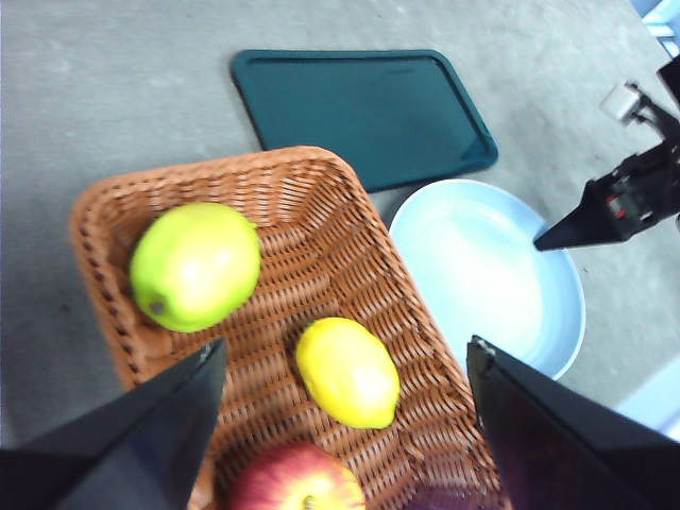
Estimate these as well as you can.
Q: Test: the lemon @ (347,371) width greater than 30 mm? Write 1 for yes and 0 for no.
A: 1
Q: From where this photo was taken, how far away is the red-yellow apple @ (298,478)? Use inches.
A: Somewhere near 10.7 in.
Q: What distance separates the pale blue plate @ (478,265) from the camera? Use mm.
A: Close to 468 mm.
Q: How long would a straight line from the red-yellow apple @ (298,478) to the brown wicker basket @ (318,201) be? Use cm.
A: Approximately 20.4 cm.
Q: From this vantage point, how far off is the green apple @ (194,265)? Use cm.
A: Roughly 27.4 cm.
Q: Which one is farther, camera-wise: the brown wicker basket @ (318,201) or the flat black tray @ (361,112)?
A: The flat black tray is deeper.
